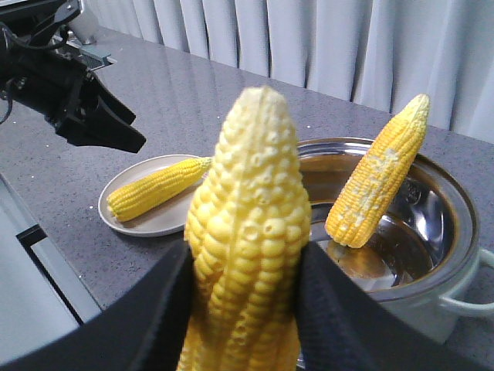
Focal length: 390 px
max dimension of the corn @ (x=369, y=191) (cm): 17.7
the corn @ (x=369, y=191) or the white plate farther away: white plate
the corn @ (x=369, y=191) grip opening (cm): 4.7
